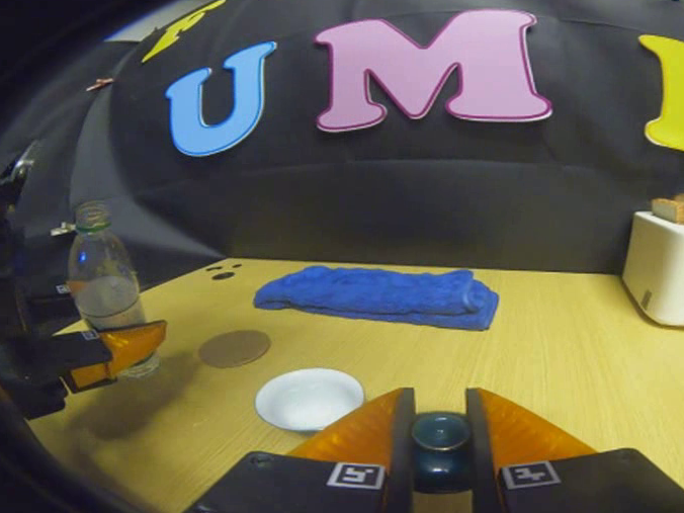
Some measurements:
The camera sees the folded blue towel at <380, 295> at a depth of 0.471 m.
The additional distance from the camera to the round brown coaster at <234, 348>, beyond the wooden table at <598, 379>, is 0.184 m.
Along the camera's viewing axis, the dark teacup lid at <441, 440> is 0.096 m out.
Going straight from the round brown coaster at <234, 348> to the folded blue towel at <380, 295> covers 0.229 m.
From the camera's viewpoint, the farther of the white teacup at <309, 399> and the point at <634, 112> is the point at <634, 112>.
The depth at the point at <251, 172> is 0.647 m.
In camera coordinates, the point at <348, 73> has a depth of 0.485 m.
